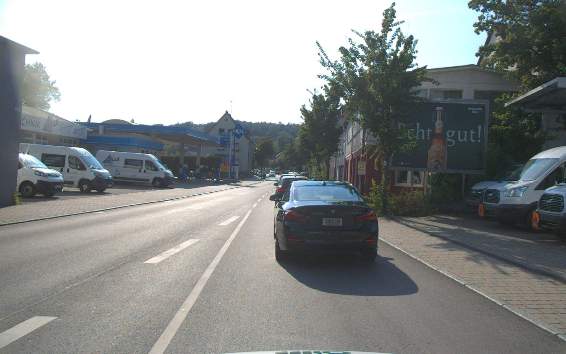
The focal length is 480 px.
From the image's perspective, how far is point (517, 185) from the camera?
43.7 ft

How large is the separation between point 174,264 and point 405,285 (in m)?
3.69

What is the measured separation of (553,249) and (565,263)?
187cm

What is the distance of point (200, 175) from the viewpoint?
224 feet

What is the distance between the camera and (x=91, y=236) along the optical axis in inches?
435

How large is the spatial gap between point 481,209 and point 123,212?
12.2 metres

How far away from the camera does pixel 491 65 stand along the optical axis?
21.8 m

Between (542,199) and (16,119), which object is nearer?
(542,199)

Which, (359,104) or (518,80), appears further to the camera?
(518,80)

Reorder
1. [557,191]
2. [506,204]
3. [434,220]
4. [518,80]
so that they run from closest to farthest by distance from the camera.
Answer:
[557,191], [506,204], [434,220], [518,80]

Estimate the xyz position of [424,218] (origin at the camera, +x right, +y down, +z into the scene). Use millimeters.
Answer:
(4783, 1468, 16704)

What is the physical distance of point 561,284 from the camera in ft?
22.4

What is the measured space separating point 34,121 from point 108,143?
795 centimetres

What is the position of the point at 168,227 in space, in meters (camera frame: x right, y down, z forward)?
(-3.32, 1.42, 13.32)

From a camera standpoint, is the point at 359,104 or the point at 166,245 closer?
the point at 166,245

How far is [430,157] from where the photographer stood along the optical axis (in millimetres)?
19109

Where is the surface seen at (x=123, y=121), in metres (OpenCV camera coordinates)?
(-17.24, -5.28, 50.11)

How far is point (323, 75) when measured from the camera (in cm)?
1850

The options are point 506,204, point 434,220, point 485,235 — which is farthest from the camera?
point 434,220

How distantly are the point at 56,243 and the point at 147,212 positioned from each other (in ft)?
25.3

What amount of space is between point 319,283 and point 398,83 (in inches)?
386

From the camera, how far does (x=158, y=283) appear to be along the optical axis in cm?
642

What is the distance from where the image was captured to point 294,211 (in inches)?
303
